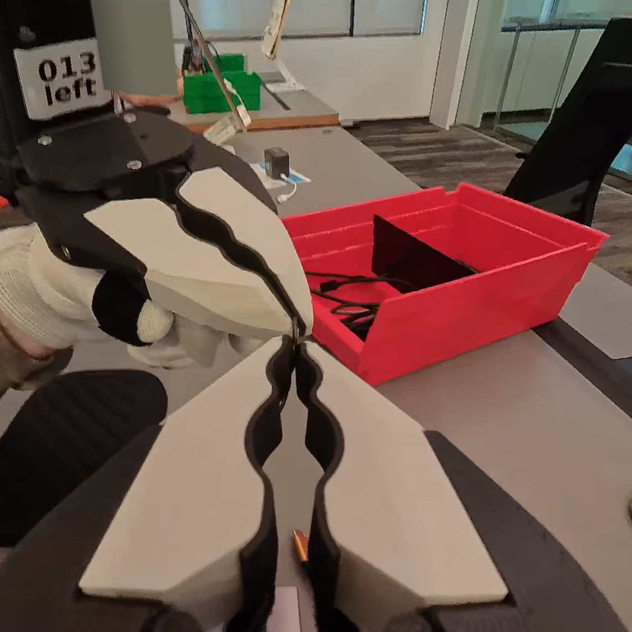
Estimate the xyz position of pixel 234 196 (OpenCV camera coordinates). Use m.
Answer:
(-0.035, -0.046, 0.192)

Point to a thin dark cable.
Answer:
(296,324)

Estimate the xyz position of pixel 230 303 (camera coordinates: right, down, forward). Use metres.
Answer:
(-0.030, -0.002, 0.152)

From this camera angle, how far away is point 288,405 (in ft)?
1.339

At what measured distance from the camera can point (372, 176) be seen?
1.241 metres

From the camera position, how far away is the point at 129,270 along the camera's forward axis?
0.155m

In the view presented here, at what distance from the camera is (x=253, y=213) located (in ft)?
0.605

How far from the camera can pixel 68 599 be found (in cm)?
5.5

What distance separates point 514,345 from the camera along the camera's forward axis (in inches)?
19.71

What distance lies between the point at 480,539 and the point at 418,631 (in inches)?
0.81

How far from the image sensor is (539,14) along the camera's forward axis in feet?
16.296

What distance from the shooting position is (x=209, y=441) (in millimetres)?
87
